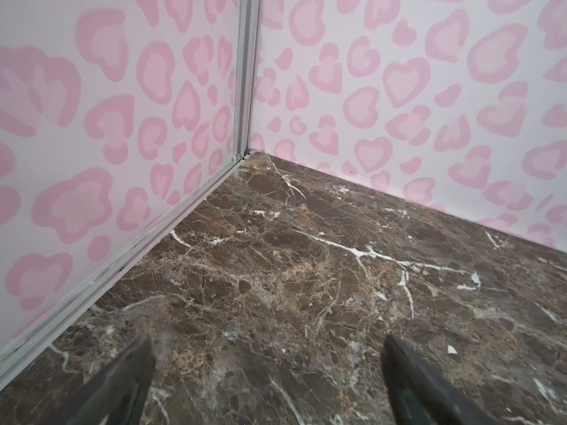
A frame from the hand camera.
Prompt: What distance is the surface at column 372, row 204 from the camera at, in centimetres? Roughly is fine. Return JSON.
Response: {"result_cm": 47}

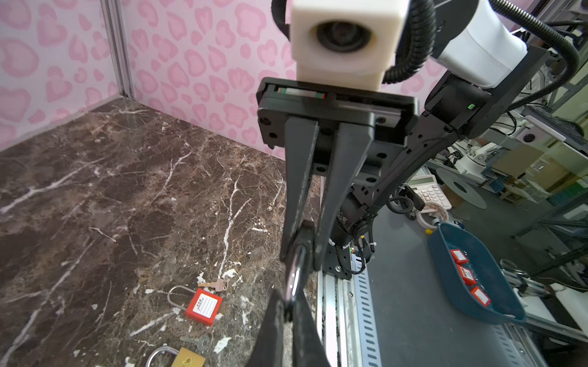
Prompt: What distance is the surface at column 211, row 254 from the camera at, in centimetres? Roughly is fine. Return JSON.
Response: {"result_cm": 42}

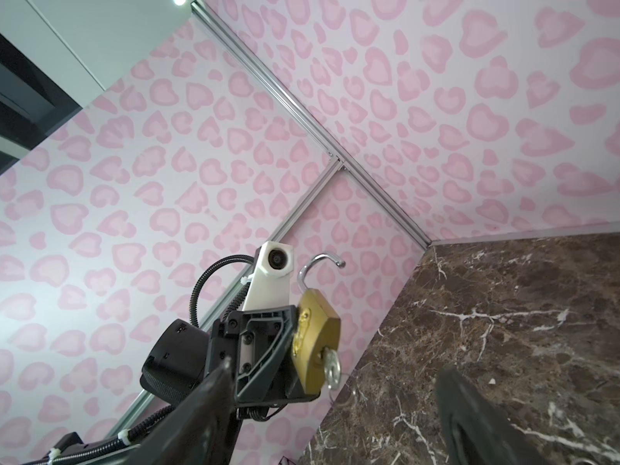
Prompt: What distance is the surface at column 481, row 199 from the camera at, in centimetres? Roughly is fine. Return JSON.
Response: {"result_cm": 57}

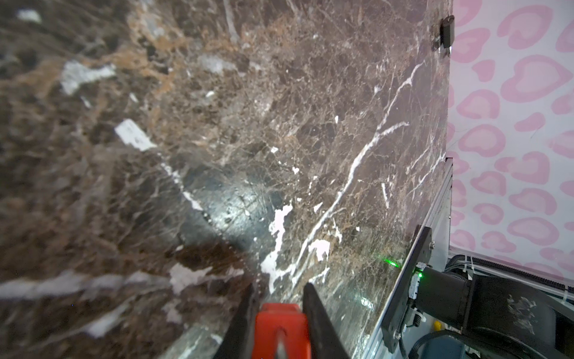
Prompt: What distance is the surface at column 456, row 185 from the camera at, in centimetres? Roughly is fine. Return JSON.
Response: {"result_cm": 51}

